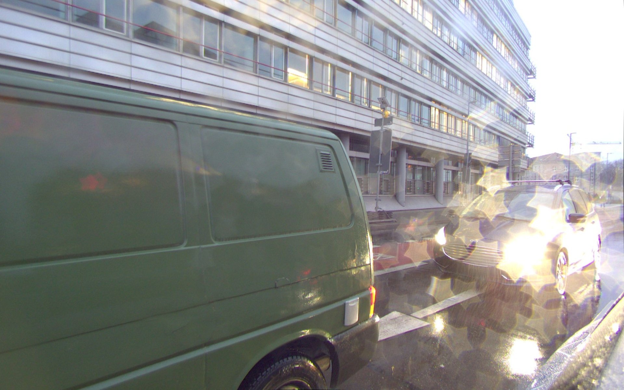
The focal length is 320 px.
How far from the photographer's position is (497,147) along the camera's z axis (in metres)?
33.1

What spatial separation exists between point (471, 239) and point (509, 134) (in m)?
37.3

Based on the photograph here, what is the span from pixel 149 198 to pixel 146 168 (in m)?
0.12

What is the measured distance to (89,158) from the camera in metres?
1.07

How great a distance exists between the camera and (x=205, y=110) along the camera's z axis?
1533mm

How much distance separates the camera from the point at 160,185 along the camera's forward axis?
1210 mm

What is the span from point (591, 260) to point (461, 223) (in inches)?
122

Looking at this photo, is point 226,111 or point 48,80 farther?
point 226,111

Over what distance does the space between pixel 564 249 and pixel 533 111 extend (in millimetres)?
50133

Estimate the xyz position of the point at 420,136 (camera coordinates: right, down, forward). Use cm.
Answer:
(756, -351, 2160)

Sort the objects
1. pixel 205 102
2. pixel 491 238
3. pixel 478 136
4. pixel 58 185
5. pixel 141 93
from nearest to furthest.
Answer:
pixel 58 185
pixel 141 93
pixel 205 102
pixel 491 238
pixel 478 136

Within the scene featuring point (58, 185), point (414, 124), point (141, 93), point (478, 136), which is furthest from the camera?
point (478, 136)

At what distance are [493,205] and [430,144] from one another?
55.1 feet

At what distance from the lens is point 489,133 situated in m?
32.0

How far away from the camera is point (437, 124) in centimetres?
2383

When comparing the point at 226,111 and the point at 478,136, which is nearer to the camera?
the point at 226,111

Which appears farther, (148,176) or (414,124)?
(414,124)

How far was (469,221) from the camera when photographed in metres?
5.63

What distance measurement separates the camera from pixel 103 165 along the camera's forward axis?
111cm

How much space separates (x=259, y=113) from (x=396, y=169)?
21031 millimetres

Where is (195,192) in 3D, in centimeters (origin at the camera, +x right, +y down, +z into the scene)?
(-44, 0, 126)

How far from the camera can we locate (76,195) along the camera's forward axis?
3.35 feet

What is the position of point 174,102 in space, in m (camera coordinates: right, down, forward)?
(-0.58, -0.38, 1.42)
